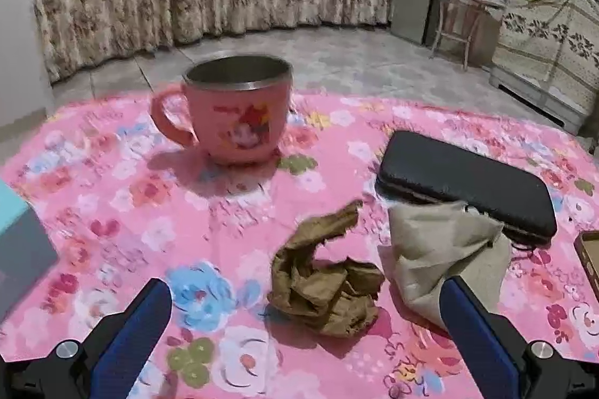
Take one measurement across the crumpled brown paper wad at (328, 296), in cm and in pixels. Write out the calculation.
Physical size ~ 5.9 cm
Edge pixels: (305, 219), (341, 338)
Size in the image = sqrt((341 - 305)**2 + (338 - 219)**2) = 124 px
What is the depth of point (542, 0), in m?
1.333
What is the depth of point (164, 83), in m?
1.506
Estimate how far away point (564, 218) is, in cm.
22.6
